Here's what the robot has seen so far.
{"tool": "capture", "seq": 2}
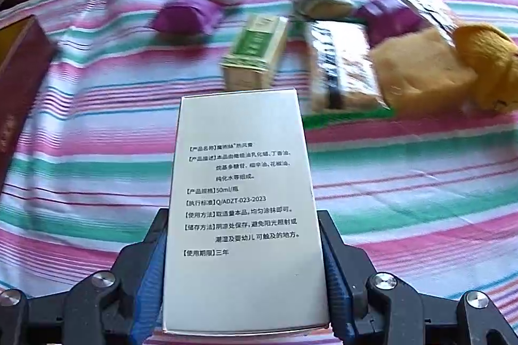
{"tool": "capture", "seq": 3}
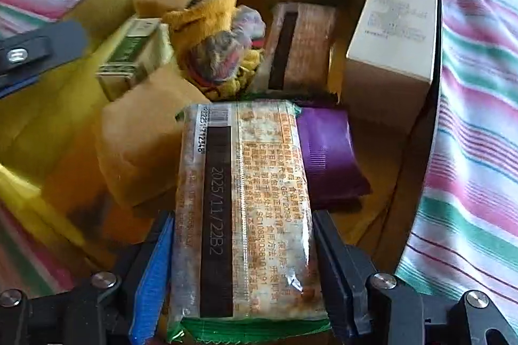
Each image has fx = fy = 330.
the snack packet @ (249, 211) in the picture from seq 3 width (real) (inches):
1.9
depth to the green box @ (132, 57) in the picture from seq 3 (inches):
8.5
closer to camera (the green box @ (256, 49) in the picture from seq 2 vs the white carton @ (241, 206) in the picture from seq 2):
white carton
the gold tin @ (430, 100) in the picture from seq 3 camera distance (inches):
6.1
